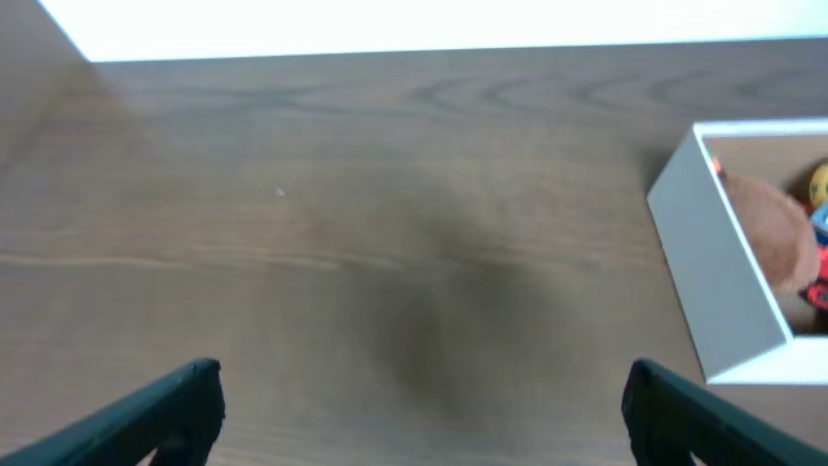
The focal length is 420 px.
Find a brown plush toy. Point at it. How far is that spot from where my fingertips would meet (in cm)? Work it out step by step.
Where the fingertips would meet: at (413, 382), depth ≈ 9.5 cm
Brown plush toy: at (771, 215), depth ≈ 30.3 cm
Ahead = object depth − fingertip depth = 30.3 − 9.5 = 20.8 cm
Right of the fingertips ≈ 25.9 cm
Down from the fingertips ≈ -4.7 cm
Distance = √(ahead² + right² + down²) = √(20.8² + 25.9² + (-4.7)²) = 33.5 cm
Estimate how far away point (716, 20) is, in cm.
53.9
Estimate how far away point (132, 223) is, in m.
0.459
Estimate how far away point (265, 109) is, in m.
0.545
